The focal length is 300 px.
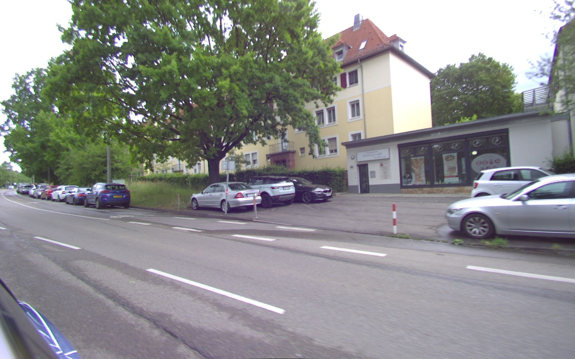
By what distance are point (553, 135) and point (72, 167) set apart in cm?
4656

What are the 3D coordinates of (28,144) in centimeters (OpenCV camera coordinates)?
(-3602, -474, 4227)

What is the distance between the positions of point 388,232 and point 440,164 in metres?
16.9

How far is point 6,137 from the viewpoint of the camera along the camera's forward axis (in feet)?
158

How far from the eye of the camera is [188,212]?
15.7m

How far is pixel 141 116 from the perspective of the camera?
20.4 meters

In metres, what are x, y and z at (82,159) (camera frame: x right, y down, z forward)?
(-22.96, -2.09, 34.16)

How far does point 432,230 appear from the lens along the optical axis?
28.7 ft

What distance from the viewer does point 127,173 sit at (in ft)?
117

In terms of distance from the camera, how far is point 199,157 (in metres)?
20.6

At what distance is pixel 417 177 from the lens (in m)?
24.2

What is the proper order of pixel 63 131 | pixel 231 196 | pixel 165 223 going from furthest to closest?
pixel 63 131 → pixel 231 196 → pixel 165 223

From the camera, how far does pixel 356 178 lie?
22.5 m

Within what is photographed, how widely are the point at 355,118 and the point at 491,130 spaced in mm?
11139

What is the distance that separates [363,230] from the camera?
30.4 ft

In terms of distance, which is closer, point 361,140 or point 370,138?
point 361,140

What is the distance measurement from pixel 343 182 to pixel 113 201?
1577 centimetres

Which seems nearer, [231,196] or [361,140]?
[231,196]

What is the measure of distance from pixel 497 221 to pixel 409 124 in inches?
792

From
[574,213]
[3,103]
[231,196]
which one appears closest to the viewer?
[574,213]

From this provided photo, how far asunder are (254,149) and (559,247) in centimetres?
3074

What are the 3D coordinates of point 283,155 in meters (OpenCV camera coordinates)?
(0.03, -2.31, 30.78)

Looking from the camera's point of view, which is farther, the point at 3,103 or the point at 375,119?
the point at 3,103
